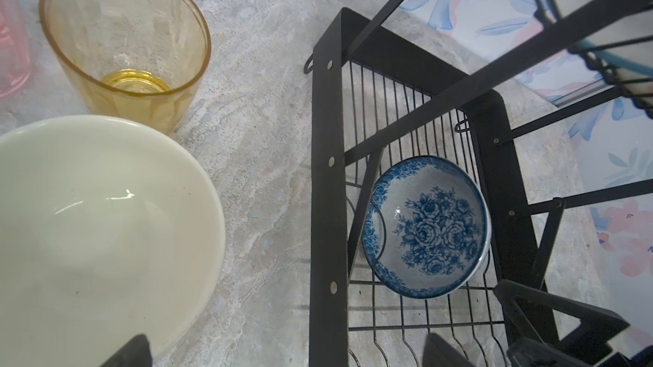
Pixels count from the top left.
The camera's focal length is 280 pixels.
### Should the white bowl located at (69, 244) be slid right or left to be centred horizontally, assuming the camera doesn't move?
Right

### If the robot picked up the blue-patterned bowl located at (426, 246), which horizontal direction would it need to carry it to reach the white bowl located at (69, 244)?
Left

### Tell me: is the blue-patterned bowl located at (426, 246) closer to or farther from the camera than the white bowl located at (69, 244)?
Farther

